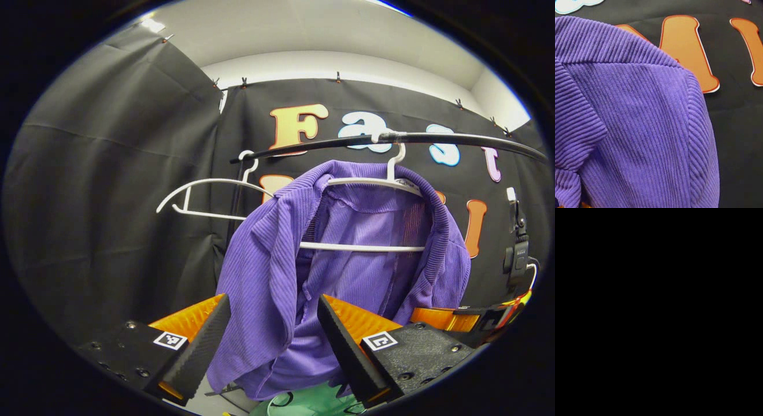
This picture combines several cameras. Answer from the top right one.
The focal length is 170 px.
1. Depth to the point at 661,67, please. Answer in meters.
It's about 0.139m away.
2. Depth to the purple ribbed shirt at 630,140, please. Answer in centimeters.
I'd say 13.7cm.
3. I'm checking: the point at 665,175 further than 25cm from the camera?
No.
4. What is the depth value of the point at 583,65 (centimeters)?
Depth: 13.0cm.
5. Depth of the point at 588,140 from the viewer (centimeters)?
12.0cm or so.
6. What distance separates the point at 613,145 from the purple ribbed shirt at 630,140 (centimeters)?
They're about 1.7cm apart.
